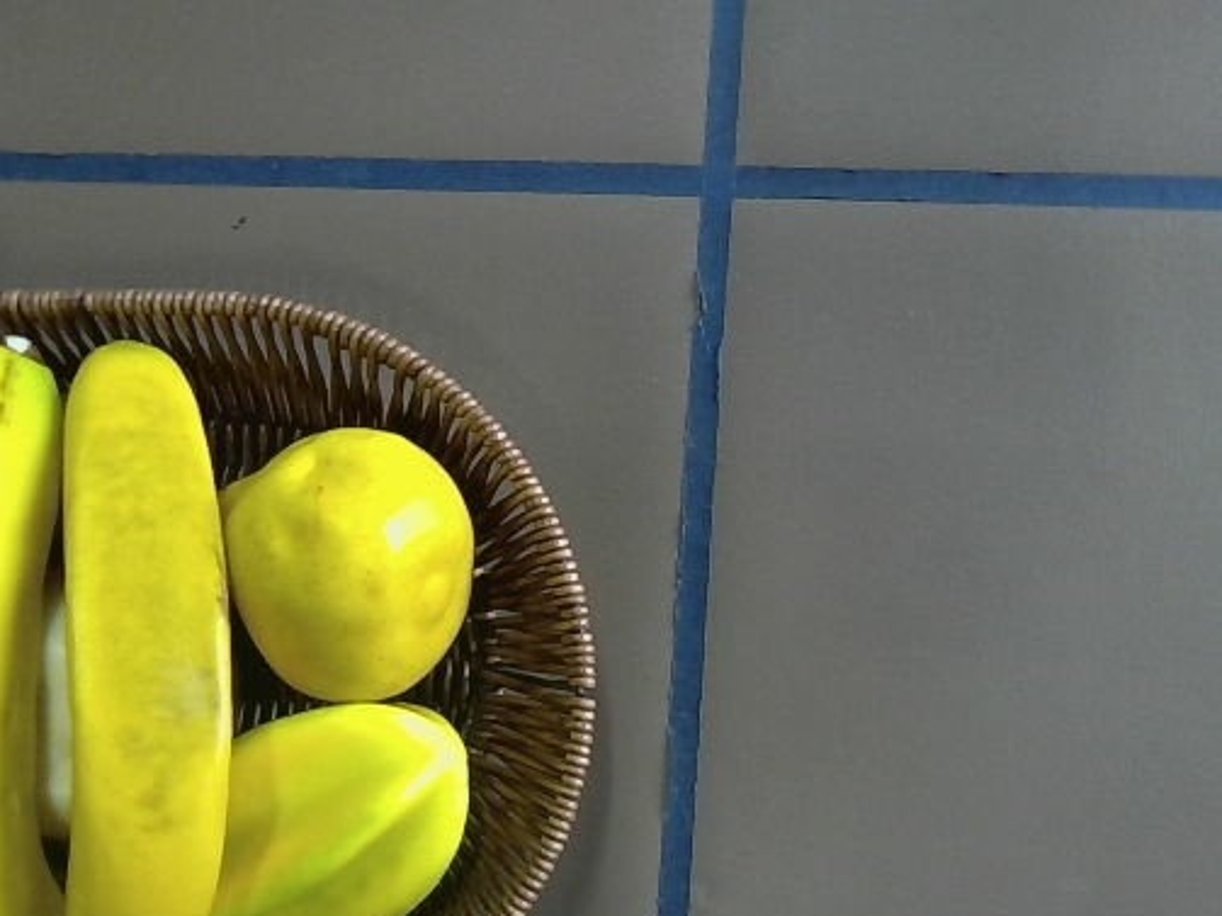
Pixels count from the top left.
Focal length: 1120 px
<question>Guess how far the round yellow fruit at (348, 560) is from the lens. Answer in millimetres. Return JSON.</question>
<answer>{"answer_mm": 290}</answer>
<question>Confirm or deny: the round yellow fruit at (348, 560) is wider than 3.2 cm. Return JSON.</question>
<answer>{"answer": true}</answer>
